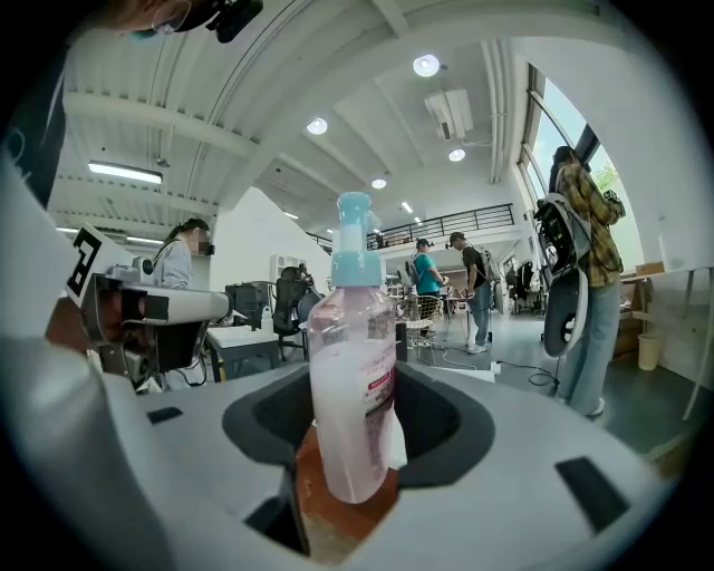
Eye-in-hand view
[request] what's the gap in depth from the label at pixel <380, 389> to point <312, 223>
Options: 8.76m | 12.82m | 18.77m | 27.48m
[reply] 8.76m
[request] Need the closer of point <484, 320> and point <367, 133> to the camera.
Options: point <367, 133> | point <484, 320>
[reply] point <484, 320>
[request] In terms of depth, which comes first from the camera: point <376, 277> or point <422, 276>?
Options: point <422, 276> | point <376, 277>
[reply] point <376, 277>
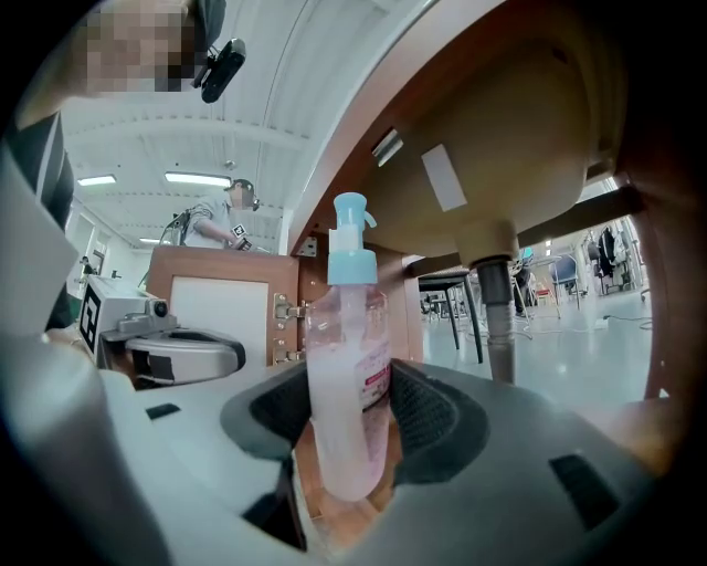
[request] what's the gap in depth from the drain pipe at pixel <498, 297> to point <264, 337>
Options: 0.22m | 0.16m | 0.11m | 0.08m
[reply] 0.11m
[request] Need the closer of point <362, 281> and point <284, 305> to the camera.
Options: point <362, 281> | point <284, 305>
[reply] point <362, 281>
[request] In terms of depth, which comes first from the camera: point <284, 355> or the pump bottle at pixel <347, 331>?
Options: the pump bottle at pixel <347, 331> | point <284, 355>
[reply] the pump bottle at pixel <347, 331>
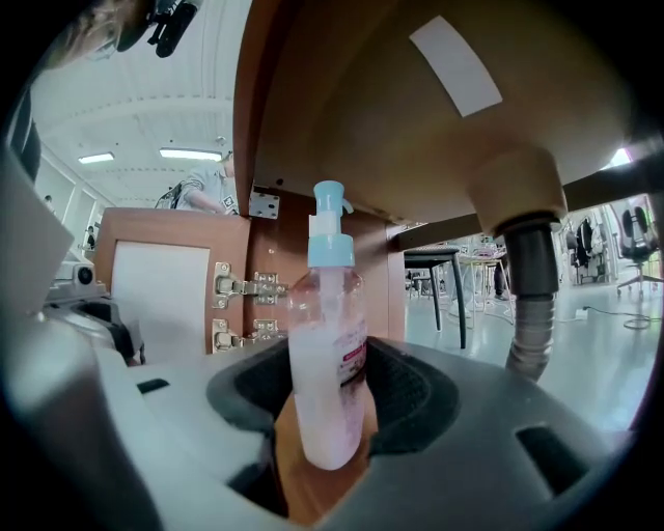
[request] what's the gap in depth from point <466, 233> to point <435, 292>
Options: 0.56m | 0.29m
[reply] 0.56m
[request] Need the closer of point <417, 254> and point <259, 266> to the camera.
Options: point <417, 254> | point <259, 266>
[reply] point <259, 266>
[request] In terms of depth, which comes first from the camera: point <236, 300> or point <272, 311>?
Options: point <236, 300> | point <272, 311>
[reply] point <236, 300>
